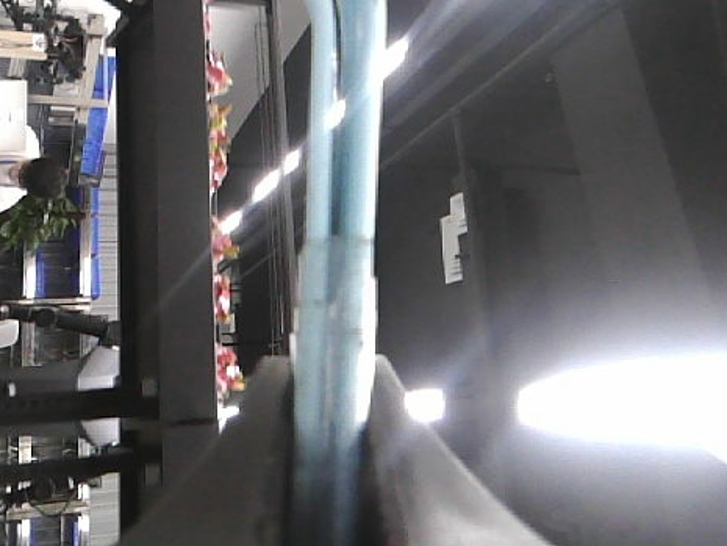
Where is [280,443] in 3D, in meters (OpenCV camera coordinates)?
(-0.010, 0.020, 0.093)

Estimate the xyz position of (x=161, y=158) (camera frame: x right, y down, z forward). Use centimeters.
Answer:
(-39.5, -22.3, 148.6)

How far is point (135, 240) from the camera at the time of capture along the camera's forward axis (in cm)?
186.3

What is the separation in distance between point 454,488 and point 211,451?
27 millimetres

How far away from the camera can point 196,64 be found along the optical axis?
1.558 metres

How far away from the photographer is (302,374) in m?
0.105

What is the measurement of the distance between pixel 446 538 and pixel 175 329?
1.388 meters

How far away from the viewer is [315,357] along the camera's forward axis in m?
0.108

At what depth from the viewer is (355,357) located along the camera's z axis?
10.9 cm

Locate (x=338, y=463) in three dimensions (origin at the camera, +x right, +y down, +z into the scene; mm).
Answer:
(-3, 25, 103)

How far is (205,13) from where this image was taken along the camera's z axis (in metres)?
1.582

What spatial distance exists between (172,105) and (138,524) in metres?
1.550

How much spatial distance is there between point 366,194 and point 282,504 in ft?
0.139

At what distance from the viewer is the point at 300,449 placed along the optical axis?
3.99 inches

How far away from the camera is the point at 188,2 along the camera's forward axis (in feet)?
5.229

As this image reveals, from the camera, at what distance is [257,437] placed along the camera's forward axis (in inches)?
3.62

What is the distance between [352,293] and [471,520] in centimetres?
3.5

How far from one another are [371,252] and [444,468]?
37 millimetres
